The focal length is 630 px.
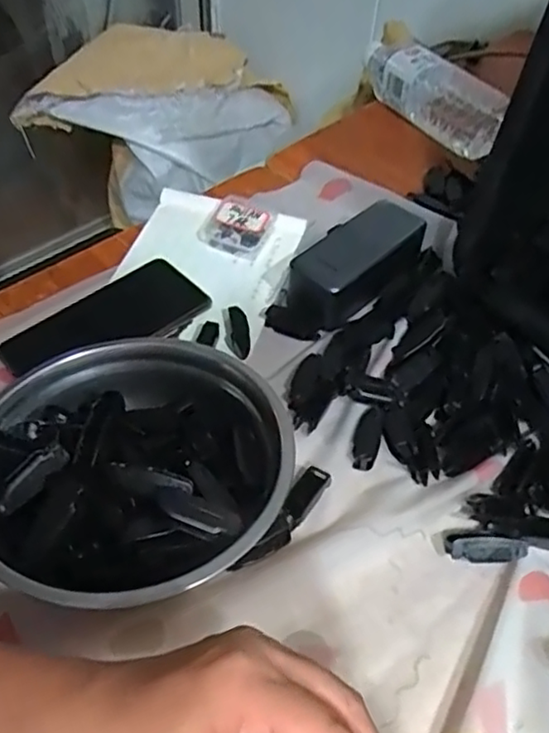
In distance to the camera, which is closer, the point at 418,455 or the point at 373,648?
the point at 373,648

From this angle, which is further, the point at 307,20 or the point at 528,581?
the point at 307,20

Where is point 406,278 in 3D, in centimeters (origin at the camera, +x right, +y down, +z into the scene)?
(11.1, -7.3, 54.8)

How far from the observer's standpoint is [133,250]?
0.582 meters

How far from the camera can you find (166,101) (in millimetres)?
1137

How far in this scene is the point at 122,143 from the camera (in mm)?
1187

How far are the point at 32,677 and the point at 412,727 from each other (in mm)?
221

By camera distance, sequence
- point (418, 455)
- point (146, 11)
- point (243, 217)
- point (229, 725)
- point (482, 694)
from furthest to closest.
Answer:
point (146, 11) → point (243, 217) → point (418, 455) → point (482, 694) → point (229, 725)

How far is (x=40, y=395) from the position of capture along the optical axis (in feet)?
1.443

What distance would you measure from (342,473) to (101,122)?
93.2 centimetres

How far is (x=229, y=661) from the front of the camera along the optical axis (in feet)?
0.681

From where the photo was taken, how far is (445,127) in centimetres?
72.8

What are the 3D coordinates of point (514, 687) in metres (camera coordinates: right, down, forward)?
(0.136, 0.182, 0.346)

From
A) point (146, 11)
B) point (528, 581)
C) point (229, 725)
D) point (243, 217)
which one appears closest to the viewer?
point (229, 725)

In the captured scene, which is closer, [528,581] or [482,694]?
[482,694]

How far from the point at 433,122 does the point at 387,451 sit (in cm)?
43.7

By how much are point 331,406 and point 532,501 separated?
0.155m

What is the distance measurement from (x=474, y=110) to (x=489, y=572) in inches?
20.06

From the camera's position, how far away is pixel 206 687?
0.202m

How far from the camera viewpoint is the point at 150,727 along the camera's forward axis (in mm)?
199

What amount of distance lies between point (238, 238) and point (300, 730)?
1.533ft

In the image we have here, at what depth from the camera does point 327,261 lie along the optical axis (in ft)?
1.779

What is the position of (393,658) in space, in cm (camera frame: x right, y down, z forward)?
(7.2, 17.6, 36.8)
